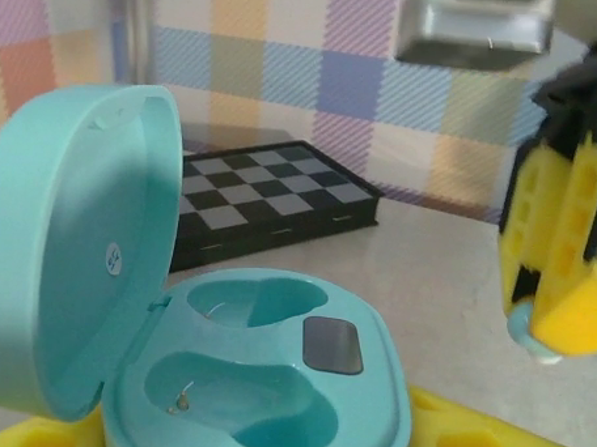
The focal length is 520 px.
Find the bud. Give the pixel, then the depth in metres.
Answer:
[521,322], 0.175 metres

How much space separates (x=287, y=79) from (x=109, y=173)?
70.5cm

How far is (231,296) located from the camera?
9.2 cm

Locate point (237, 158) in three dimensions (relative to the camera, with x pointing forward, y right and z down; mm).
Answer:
(657, -79, -83)

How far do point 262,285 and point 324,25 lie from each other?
2.208 ft

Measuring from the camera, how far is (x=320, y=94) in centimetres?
74.8

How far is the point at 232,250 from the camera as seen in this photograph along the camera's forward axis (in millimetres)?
520

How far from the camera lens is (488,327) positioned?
0.482 metres

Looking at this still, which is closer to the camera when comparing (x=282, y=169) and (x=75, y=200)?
(x=75, y=200)

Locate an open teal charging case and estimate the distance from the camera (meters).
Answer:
(263,416), 0.067 meters

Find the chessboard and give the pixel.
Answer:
(263, 184)

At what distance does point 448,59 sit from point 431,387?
0.304 m

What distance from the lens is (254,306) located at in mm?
94

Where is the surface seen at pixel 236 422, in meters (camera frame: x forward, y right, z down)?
(0.065, -0.008, 0.025)

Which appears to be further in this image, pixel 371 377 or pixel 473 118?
pixel 473 118

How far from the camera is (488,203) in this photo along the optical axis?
2.418 ft

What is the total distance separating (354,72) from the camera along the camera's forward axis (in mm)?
718

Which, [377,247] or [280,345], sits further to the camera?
[377,247]

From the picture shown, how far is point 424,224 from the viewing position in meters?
0.646

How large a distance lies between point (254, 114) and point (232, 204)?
0.938 ft
